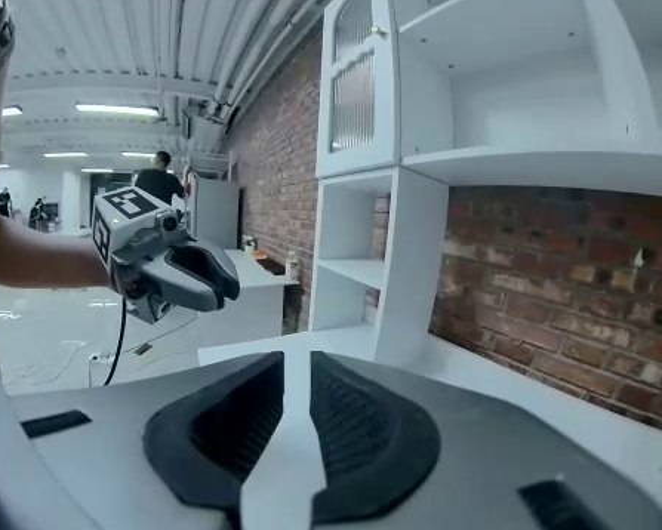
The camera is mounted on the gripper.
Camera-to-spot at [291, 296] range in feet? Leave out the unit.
4.9

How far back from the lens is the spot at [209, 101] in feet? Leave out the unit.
7.6

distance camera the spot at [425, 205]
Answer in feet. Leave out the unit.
1.7

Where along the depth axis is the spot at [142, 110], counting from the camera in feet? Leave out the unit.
6.6

